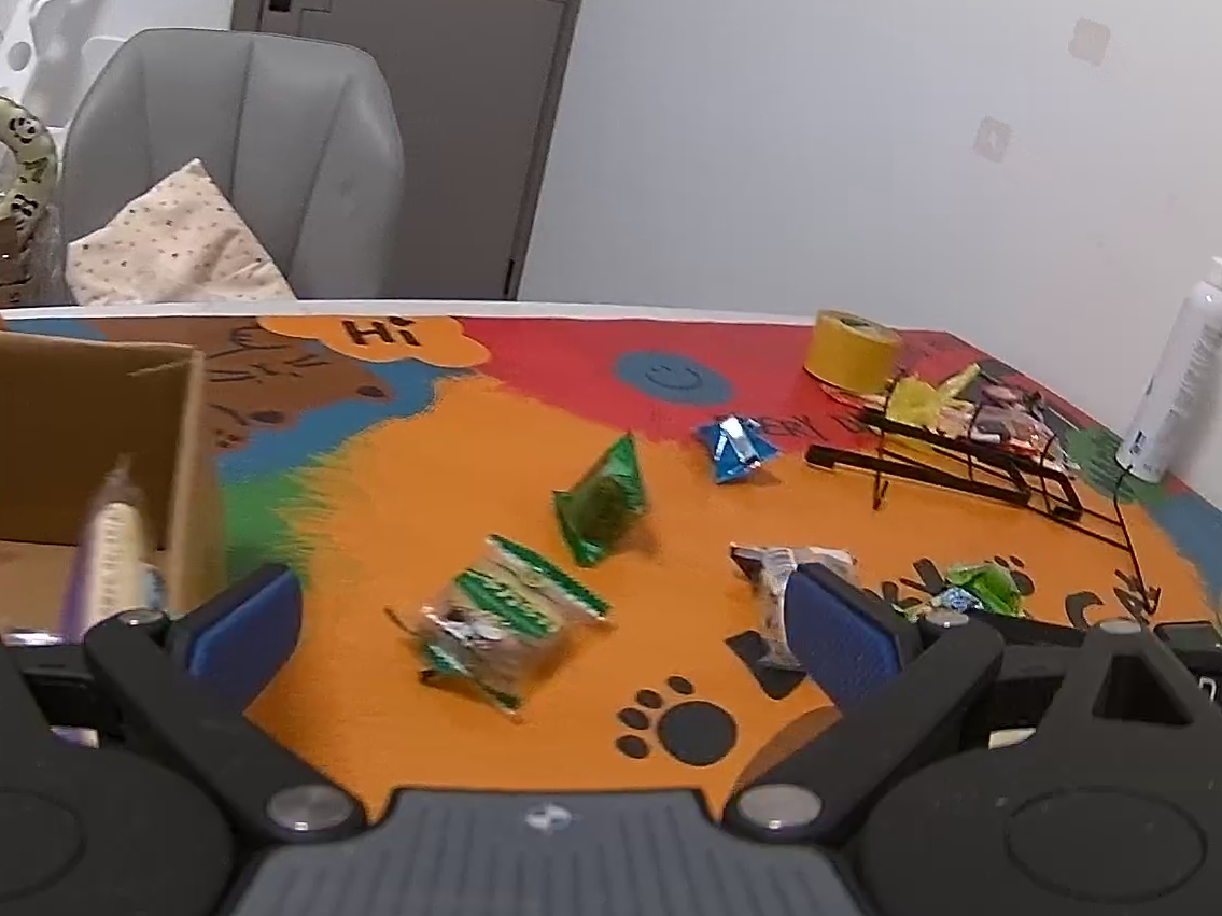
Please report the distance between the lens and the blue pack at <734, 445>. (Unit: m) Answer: 0.483 meters
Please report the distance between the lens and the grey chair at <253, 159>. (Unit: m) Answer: 1.036 meters
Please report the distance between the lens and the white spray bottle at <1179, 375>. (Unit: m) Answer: 0.605 meters
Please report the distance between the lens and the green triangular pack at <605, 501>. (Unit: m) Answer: 0.386 meters
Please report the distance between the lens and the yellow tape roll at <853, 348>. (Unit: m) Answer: 0.649 meters
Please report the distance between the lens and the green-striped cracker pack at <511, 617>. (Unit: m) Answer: 0.309 meters
